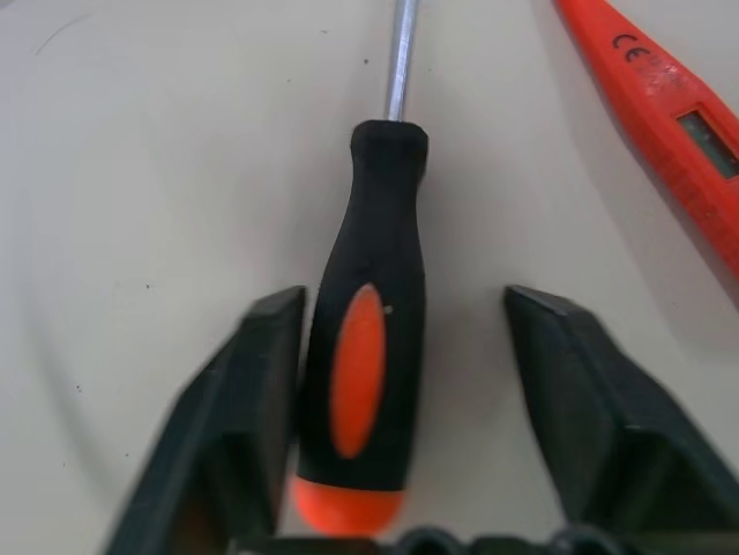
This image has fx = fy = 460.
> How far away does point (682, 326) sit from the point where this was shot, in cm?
9.3 centimetres
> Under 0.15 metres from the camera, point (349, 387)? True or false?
true
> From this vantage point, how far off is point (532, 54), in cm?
11.3 centimetres
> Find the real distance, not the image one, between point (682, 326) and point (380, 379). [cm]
6.4 centimetres
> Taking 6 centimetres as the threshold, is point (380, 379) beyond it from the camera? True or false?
true
